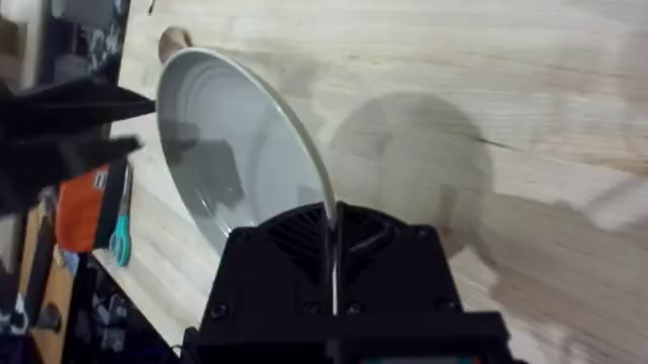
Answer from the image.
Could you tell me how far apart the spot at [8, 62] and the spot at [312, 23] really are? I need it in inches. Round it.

About 99 inches.

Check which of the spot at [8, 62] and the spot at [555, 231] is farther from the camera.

The spot at [8, 62].

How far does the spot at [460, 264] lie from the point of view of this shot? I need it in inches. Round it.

About 13 inches.

